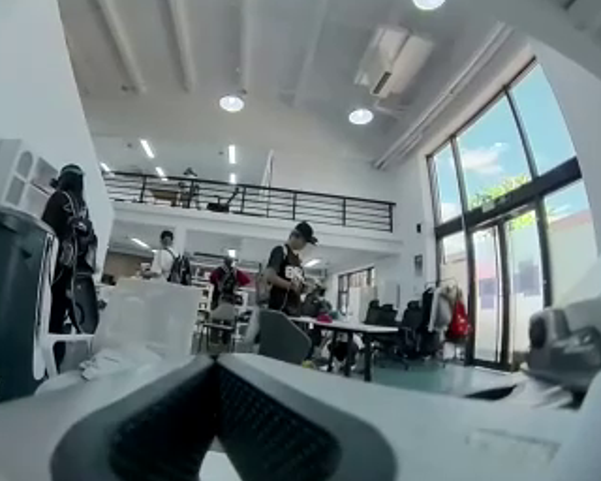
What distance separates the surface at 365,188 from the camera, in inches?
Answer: 284.4
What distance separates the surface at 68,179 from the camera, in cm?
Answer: 139.6
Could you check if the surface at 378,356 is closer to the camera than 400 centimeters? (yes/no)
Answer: No
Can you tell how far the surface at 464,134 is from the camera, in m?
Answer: 5.359
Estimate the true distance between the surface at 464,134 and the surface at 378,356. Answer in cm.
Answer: 444.9
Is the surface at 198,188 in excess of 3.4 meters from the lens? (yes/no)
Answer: Yes
